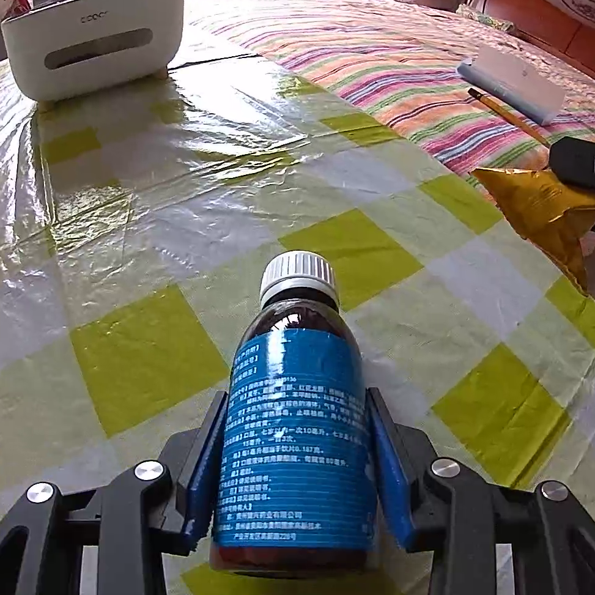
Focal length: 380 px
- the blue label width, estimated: 3.7 centimetres
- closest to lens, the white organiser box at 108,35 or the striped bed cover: the white organiser box
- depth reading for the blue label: 7.5 centimetres
